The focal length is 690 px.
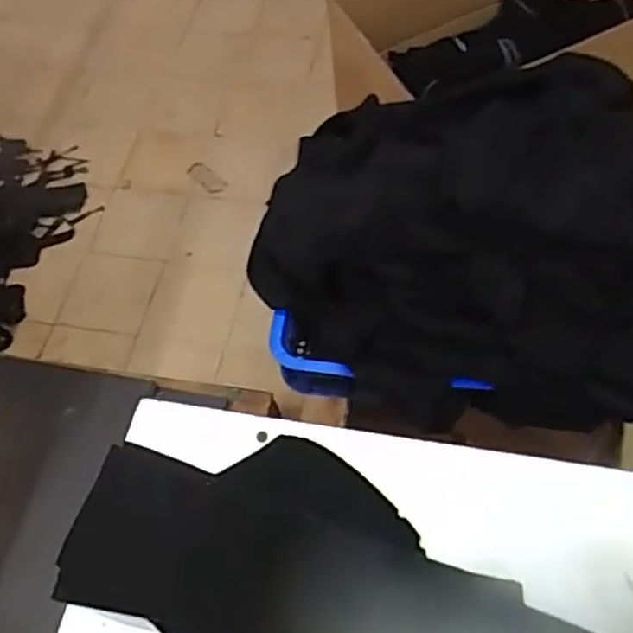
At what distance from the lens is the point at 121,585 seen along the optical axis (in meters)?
0.528

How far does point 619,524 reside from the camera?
517mm

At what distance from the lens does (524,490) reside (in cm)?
53.7

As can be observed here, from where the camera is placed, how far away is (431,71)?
4.682ft

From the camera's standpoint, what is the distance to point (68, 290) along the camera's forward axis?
1.604 metres

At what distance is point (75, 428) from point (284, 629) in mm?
861

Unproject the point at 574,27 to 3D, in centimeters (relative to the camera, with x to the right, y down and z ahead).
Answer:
(51.6, -57.8, 138.7)

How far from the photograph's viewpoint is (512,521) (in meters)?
0.528

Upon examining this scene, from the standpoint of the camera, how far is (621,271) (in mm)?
806

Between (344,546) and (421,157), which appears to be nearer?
(344,546)

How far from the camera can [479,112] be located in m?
0.840

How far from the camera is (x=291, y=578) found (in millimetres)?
519

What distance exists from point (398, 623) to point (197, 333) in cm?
106.0

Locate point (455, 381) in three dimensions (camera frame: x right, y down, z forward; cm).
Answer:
(18.0, 8.5, 89.1)

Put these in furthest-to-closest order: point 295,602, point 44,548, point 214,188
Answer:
point 214,188
point 44,548
point 295,602

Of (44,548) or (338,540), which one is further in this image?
(44,548)

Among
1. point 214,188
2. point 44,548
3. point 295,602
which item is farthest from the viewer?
point 214,188

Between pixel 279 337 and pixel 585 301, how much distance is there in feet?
1.353

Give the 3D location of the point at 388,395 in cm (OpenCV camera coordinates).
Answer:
(9.9, 10.8, 94.3)

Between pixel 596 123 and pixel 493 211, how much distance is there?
0.173 metres

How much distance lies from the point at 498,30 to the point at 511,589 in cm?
121.0

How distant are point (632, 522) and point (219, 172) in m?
1.404

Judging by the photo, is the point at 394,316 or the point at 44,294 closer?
the point at 394,316
